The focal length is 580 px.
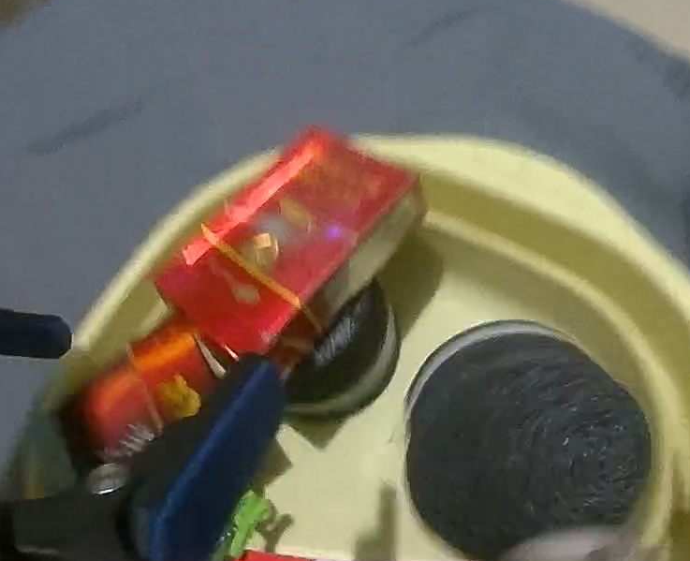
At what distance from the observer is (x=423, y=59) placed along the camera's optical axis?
1.143 ft

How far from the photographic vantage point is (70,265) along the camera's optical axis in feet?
1.110

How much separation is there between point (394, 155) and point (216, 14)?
261 mm

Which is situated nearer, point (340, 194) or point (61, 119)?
point (340, 194)

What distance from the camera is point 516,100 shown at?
314 millimetres

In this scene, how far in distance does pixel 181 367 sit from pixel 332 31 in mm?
262

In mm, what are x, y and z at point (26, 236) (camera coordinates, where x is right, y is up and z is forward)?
(-226, 21, 364)

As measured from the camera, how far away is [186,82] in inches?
15.57

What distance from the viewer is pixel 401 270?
27.4 centimetres

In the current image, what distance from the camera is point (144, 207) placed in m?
0.346

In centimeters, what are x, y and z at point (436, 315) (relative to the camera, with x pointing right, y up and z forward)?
(4.1, -1.6, 26.1)

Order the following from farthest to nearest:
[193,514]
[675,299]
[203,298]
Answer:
[203,298] > [675,299] > [193,514]

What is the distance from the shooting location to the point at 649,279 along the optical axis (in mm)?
196

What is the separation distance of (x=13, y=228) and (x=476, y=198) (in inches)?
12.87

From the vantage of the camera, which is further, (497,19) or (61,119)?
(61,119)

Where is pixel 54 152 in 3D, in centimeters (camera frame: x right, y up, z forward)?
(-22.9, 8.6, 40.2)

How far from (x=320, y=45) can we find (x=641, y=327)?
0.927 ft

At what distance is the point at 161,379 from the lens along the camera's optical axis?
0.230 metres

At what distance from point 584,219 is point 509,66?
6.12 inches

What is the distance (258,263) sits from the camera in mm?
225

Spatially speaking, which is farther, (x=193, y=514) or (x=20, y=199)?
(x=20, y=199)

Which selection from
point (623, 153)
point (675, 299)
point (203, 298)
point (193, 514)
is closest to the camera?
point (193, 514)

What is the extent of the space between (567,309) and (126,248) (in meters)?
0.248
